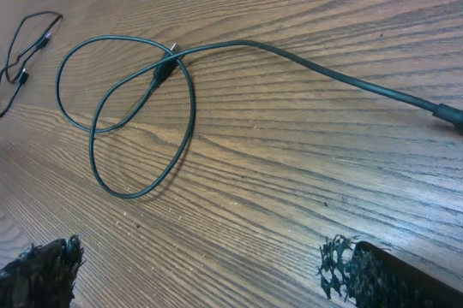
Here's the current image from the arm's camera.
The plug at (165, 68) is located 22.4 cm from the end effector's fingertips.
